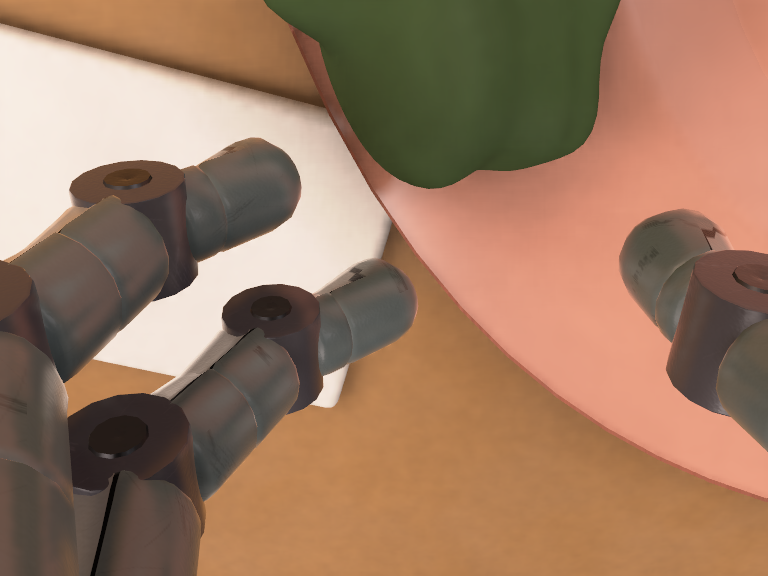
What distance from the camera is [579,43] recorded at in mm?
132

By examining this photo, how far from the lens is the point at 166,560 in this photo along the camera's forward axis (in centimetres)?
7.8

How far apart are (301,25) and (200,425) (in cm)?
6.8

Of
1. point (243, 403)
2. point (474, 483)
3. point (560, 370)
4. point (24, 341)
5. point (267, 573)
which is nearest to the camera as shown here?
point (24, 341)

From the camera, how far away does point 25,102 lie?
0.17 m

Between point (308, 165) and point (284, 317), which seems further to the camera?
point (308, 165)

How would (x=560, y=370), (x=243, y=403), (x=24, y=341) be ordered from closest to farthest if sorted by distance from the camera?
(x=24, y=341)
(x=243, y=403)
(x=560, y=370)

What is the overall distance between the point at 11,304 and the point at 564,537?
0.22 m

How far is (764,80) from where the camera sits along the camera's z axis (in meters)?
0.16

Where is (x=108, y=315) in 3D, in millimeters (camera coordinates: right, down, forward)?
(-34, 3, 88)

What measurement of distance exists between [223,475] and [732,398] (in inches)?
2.77

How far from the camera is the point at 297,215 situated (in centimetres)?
17.9

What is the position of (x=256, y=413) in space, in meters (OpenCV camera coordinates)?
(-0.019, 0.018, 0.104)

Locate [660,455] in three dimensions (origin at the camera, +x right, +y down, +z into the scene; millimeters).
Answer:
(78, 47, 201)

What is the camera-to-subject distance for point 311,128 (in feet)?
0.55

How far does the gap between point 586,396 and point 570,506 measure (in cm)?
7.2

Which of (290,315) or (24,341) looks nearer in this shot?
(24,341)

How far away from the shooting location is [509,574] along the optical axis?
26.5 centimetres

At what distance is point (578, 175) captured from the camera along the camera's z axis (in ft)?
0.52

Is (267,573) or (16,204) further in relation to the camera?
(267,573)

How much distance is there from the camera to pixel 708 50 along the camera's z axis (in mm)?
153

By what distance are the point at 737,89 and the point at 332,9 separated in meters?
0.10

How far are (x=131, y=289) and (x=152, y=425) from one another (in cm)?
1.8
